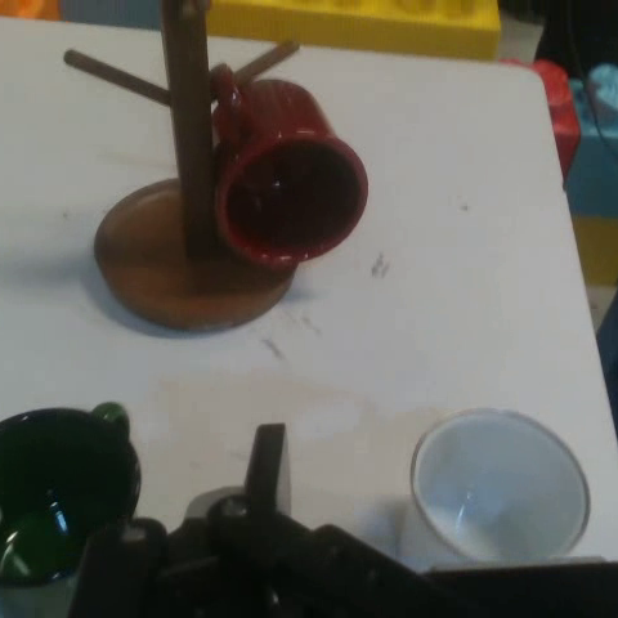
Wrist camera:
How wide is the red mug near 291,183 where the fingers would close on it (cm)? Leave out the unit.
=> 8.8
If you stretched a string from the green mug near 50,475 straight to the red mug near 291,183, how long would it be (cm)? Leave out the unit.
=> 26.6
Depth estimate for the green mug near 50,475, please. Answer in cm. Leave out the unit.
=> 41.0
